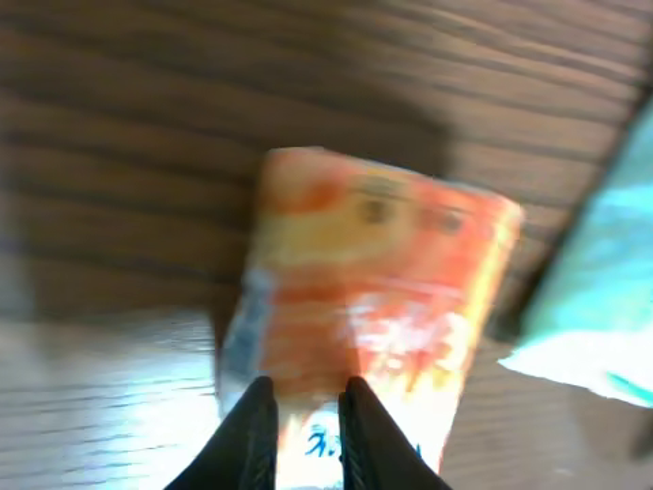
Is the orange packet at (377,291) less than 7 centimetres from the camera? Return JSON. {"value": false}
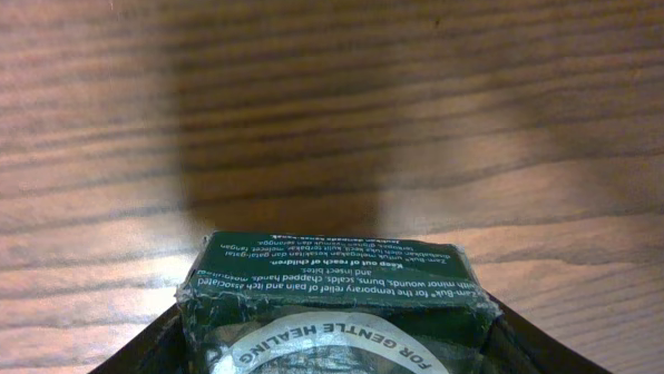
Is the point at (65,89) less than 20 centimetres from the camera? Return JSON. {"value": true}
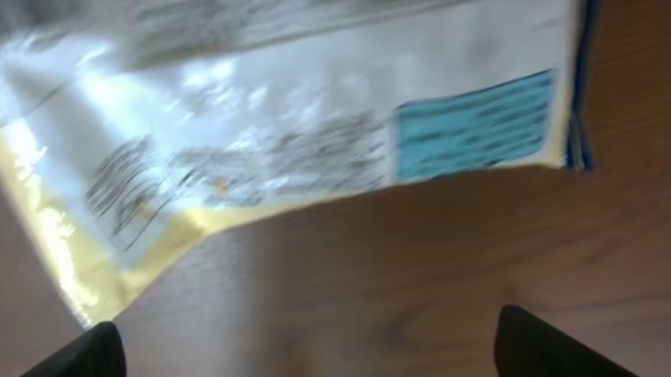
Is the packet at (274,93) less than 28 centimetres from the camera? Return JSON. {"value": true}
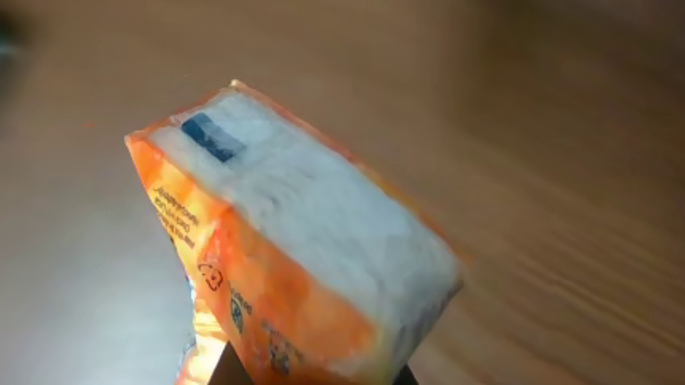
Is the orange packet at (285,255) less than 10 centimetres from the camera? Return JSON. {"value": true}
